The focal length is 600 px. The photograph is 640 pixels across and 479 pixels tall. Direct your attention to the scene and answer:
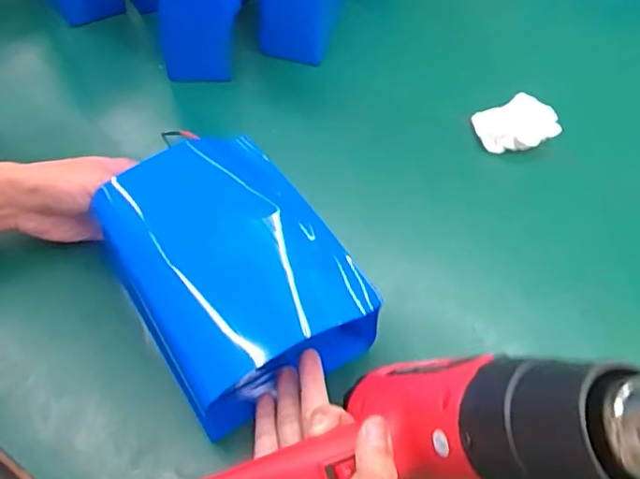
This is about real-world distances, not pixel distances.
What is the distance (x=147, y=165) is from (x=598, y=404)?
36.9 cm

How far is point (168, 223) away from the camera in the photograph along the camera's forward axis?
0.485 m

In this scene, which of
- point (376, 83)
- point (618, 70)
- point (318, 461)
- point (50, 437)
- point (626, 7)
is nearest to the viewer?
point (318, 461)

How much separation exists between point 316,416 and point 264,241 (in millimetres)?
163

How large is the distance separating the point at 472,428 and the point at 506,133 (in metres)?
0.420

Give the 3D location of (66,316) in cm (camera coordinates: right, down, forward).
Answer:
(-21.5, 6.6, 51.1)

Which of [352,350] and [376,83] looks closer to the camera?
[352,350]

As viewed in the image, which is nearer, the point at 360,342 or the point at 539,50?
the point at 360,342

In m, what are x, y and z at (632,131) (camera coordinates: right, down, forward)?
(0.361, -0.125, 0.692)

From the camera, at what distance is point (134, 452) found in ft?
1.508

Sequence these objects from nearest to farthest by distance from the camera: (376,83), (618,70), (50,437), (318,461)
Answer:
(318,461) < (50,437) < (376,83) < (618,70)

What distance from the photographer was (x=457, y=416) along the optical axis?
0.963 ft

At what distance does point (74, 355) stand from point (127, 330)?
1.82 inches

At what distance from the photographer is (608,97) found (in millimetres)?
736

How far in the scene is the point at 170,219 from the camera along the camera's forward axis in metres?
0.484

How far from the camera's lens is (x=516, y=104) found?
0.652 meters

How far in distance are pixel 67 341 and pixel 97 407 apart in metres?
0.063

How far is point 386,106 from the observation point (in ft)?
2.225

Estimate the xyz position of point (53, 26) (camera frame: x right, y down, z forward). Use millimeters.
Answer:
(-318, -254, 718)

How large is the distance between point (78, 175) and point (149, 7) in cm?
34.8

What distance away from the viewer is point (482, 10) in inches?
33.18

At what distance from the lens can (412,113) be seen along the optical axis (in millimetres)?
673

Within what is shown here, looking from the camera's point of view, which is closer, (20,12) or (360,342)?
(360,342)
